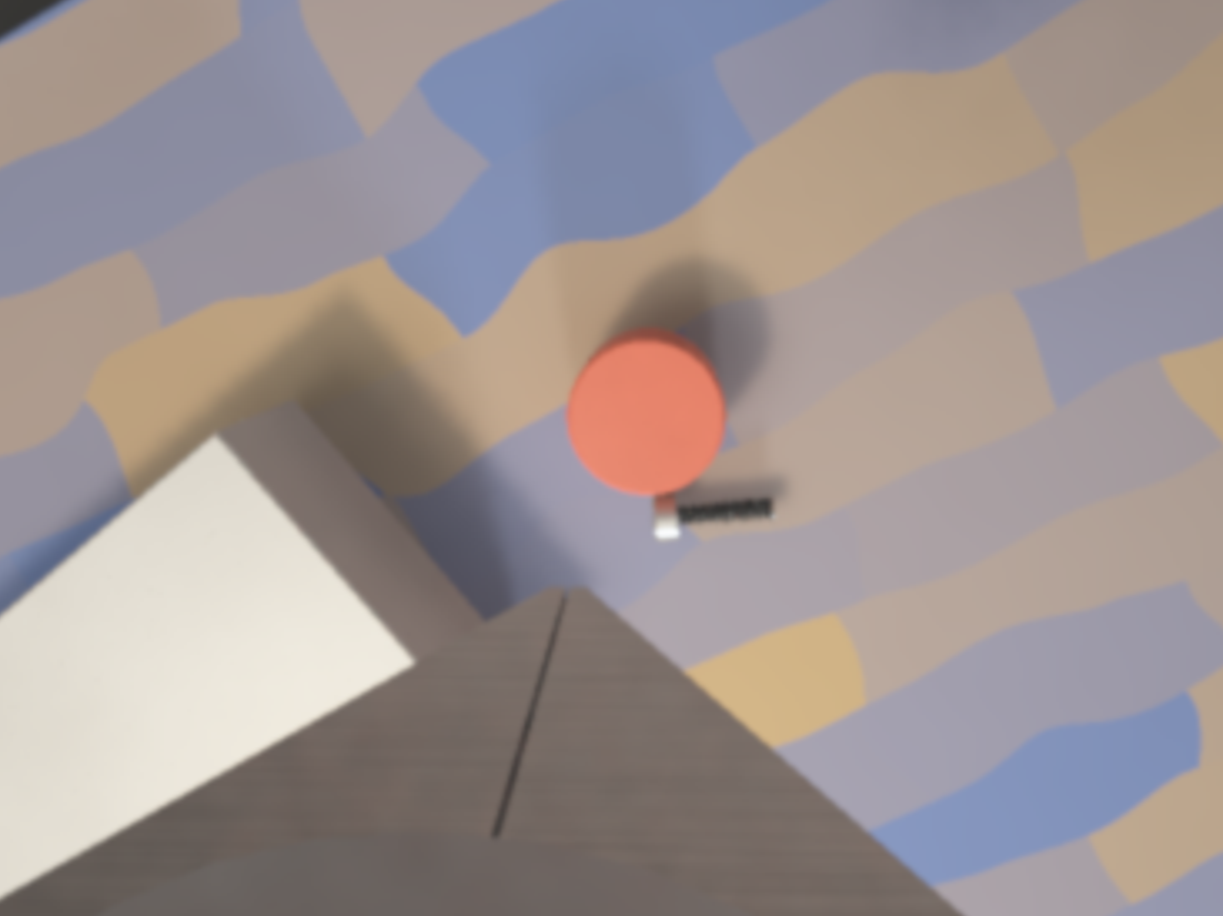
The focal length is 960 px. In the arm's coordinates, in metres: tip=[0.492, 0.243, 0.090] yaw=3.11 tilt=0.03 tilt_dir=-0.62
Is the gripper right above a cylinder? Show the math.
Cylinder: at (646, 412)
Spot straight below the gripper: (613, 442)
Gap right in the picture ≈ 0.009 m
Gap up in the picture ≈ 0.009 m
Picture right, in the arm's axes = (cos(yaw), sin(yaw)) = (cos(3.11), sin(3.11)) = (-1.000, 0.032)
Picture up, in the arm's axes = (-sin(yaw), cos(yaw)) = (-0.032, -1.000)
Move = gap right * picture right + gap up * picture up = 0.009 * (-1.000, 0.032) + 0.009 * (-0.032, -1.000) = (-0.009, -0.009) m
Target = tip + move = (0.492, 0.243) + (-0.009, -0.009) = (0.483, 0.234) m
Distance to move = sqrt((-0.009)^2 + (-0.009)^2) = 0.013 m
Lined up (within 0.02 m)? 0.013 < 0.02, so yes
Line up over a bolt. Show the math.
Bolt: at (703, 513)
Spot straight below the gripper: (613, 442)
Gap right in the picture ≈ 0.028 m
Gap up in the picture ≈ -0.027 m
Picture right, in the arm's axes = (cos(yaw), sin(yaw)) = (cos(3.11), sin(3.11)) = (-1.000, 0.032)
Picture up, in the arm's axes = (-sin(yaw), cos(yaw)) = (-0.032, -1.000)
Move = gap right * picture right + gap up * picture up = 0.028 * (-1.000, 0.032) + (-0.027) * (-0.032, -1.000) = (-0.027, 0.028) m
Target = tip + move = (0.492, 0.243) + (-0.027, 0.028) = (0.465, 0.271) m
Distance to move = sqrt((-0.027)^2 + 0.028^2) = 0.039 m
Lined up already (within 0.02 m)? 0.039 >= 0.02, so no
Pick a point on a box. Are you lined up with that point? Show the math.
Box: at (128, 680)
Spot straight below the gripper: (613, 442)
Gap right in the picture ≈ -0.137 m
Gap up in the picture ≈ -0.066 m
Picture right, in the arm's axes = (cos(yaw), sin(yaw)) = (cos(3.11), sin(3.11)) = (-1.000, 0.032)
Picture up, in the arm's axes = (-sin(yaw), cos(yaw)) = (-0.032, -1.000)
Move = gap right * picture right + gap up * picture up = -0.137 * (-1.000, 0.032) + (-0.066) * (-0.032, -1.000) = (0.139, 0.062) m
Target = tip + move = (0.492, 0.243) + (0.139, 0.062) = (0.631, 0.305) m
Distance to move = sqrt(0.139^2 + 0.062^2) = 0.152 m
Lined up (within 0.02 m)? 0.152 >= 0.02, so no
